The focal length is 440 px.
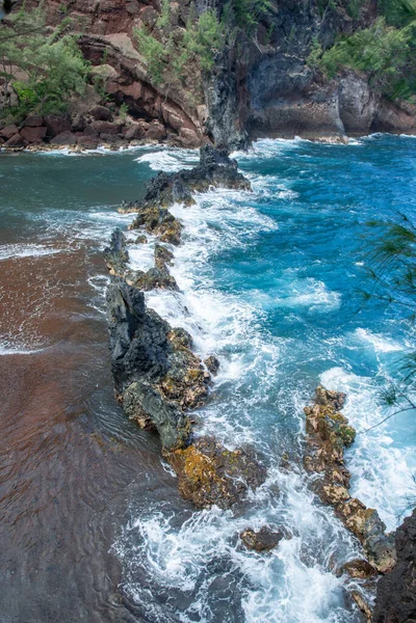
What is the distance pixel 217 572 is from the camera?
7.97 m

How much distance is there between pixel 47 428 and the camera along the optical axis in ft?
34.4

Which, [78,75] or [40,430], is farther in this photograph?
[78,75]

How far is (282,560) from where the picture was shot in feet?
27.0

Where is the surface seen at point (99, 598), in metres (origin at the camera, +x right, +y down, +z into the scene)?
(-1.81, 4.79, 7.36)

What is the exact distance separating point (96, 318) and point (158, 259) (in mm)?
5868

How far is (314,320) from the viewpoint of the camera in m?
16.3

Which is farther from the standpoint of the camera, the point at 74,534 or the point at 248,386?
the point at 248,386

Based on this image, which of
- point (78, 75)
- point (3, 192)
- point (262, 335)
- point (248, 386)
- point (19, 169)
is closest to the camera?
point (248, 386)

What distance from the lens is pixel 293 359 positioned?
1388 centimetres

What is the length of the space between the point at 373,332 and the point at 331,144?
4057 centimetres

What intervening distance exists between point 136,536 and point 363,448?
5.88 m

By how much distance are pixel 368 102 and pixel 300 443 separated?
55.5m

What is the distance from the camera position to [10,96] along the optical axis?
1602 inches

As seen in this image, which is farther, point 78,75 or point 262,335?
point 78,75

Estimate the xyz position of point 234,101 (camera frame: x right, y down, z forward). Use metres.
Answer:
(2.56, -20.30, 42.56)

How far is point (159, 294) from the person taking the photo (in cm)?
1708

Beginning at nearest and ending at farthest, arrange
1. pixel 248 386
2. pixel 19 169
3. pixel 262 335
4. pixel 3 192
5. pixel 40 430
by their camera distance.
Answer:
1. pixel 40 430
2. pixel 248 386
3. pixel 262 335
4. pixel 3 192
5. pixel 19 169

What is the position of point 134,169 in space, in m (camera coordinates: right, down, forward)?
(-5.87, -11.37, 35.38)

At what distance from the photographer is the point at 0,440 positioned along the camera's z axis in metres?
10.1

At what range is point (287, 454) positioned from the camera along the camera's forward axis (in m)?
10.5

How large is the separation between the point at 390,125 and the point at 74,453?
207 feet

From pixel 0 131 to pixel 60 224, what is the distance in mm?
22535
